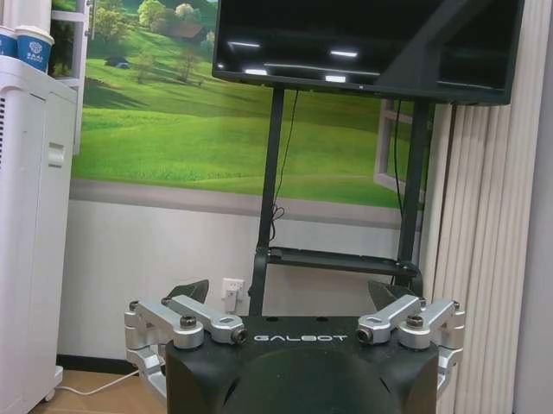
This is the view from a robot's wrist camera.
If I'm looking through this camera, how far away is pixel <74, 159> in cm? -> 132 centimetres
If I'm looking through this camera, how far away is pixel <426, 53> in cm? -> 108 centimetres
If I'm looking through this camera, how far away is pixel <39, 49> in cm? -> 95 centimetres
If I'm looking through this camera, how far away is pixel <338, 274> in cm? -> 136 centimetres
If I'm looking through this camera, how far away is pixel <459, 232> in cm? -> 122 centimetres
If I'm looking through this camera, how far away is pixel <363, 213> in cm? -> 136 centimetres
Estimate how far from the lens pixel <352, 92> is. I need it in cm. -> 112 centimetres
For the log: distance between pixel <363, 213> and pixel <74, 159> in cm? -> 116 centimetres
